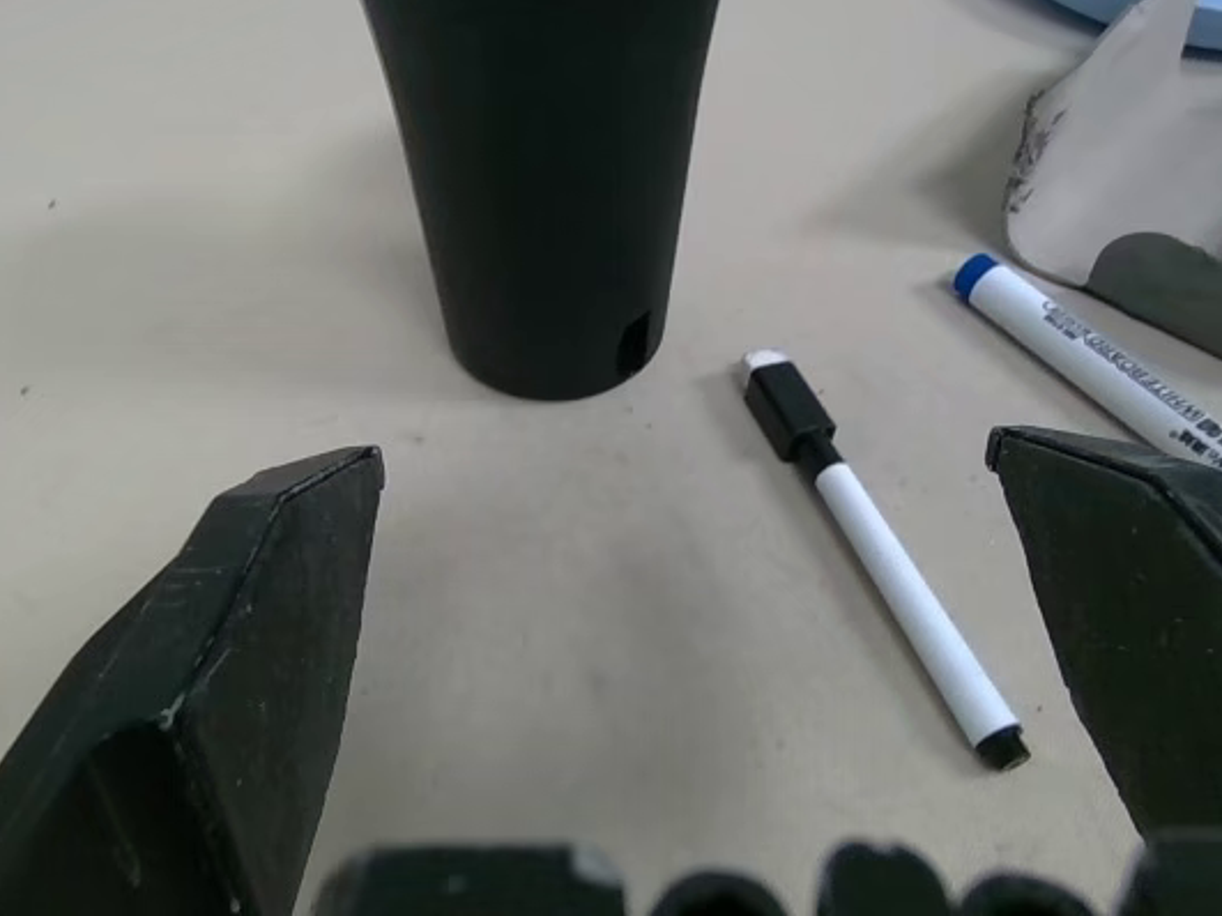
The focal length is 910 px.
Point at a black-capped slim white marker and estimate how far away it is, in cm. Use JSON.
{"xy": [797, 426], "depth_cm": 18.9}
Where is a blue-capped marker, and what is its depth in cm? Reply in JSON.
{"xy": [1064, 341], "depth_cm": 21.0}
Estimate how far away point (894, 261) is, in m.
0.244
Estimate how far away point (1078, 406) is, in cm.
20.9
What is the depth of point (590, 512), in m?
0.186
